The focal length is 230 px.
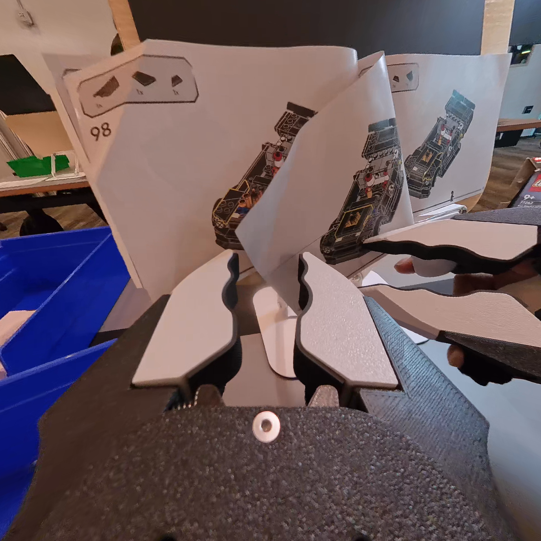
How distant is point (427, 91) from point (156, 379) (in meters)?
0.27

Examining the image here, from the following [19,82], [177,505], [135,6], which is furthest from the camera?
[19,82]

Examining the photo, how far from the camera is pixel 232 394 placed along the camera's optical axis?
26.0 cm

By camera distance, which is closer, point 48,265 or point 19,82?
point 48,265

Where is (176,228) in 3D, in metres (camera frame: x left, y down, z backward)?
(0.052, -0.023, -0.125)

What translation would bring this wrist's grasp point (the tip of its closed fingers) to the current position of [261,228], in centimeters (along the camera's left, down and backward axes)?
(0.5, -1.8, -0.3)

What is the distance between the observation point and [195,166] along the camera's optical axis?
4.81 inches

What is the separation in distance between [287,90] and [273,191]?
0.191 feet

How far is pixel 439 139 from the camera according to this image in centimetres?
20.7

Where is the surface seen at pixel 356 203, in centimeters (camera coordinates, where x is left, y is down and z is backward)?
(-6.3, -5.0, -16.7)

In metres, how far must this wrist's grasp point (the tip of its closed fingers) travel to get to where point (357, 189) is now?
0.08

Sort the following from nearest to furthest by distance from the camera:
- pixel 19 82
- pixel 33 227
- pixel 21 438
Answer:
pixel 21 438, pixel 19 82, pixel 33 227

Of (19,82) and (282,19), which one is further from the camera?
(19,82)

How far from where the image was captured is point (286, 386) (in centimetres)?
26.2

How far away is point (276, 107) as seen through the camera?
0.443 feet

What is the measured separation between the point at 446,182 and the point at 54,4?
4.88 m

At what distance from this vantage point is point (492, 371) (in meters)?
0.12

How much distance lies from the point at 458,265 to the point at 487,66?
0.20 meters

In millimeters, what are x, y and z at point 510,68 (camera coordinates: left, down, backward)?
(-4035, -3394, -3822)

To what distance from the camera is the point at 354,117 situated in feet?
0.49

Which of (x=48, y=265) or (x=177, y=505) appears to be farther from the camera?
(x=48, y=265)

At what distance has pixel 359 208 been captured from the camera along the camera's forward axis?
0.555 feet

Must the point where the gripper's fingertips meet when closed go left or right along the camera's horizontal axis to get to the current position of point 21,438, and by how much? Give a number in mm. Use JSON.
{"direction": "left", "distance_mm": 220}

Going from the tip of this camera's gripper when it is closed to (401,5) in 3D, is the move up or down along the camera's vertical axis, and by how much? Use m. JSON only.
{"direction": "up", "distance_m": 0.186}

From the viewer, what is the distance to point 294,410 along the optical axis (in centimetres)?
5.2

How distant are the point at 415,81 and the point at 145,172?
21.4 centimetres

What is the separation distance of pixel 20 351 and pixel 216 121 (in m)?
0.29
